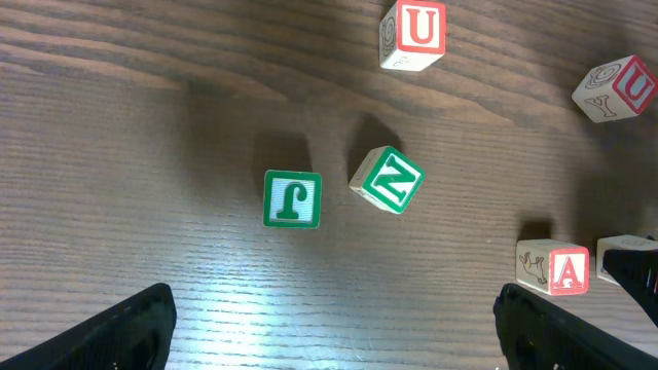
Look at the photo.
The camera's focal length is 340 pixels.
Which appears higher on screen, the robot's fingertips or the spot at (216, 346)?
In the picture, the robot's fingertips appear higher than the spot at (216, 346).

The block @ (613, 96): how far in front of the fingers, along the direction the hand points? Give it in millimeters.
About 154 millimeters.

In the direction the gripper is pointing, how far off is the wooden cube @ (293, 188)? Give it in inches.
3.5 inches or so.

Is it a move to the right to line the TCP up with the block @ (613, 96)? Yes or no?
yes

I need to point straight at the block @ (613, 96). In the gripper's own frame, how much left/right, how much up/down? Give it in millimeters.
You'd move 188 millimeters right and 29 millimeters up.

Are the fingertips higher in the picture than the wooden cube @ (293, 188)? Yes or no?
No.

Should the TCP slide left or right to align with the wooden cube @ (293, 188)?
It's left for the wooden cube @ (293, 188).

